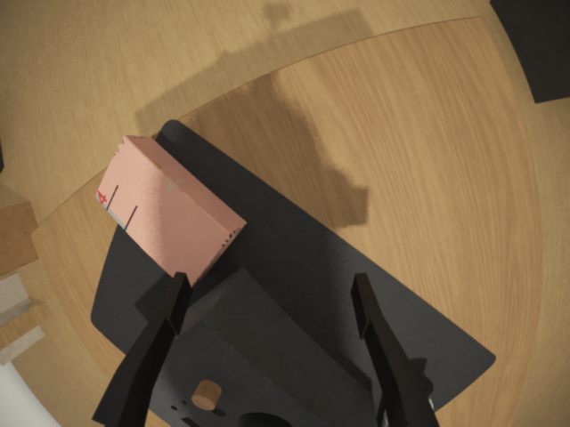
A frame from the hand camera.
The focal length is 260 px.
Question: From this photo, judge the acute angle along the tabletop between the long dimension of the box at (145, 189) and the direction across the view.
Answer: 40°.

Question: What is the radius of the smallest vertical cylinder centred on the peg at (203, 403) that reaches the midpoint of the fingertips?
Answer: 0.079 metres.

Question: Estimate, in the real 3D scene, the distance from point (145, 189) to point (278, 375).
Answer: 0.142 metres.

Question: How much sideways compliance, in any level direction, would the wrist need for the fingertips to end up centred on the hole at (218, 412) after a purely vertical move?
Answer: 0.105 metres.

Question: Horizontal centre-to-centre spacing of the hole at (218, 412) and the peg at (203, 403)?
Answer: 0.028 metres.

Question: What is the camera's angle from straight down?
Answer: 14°.

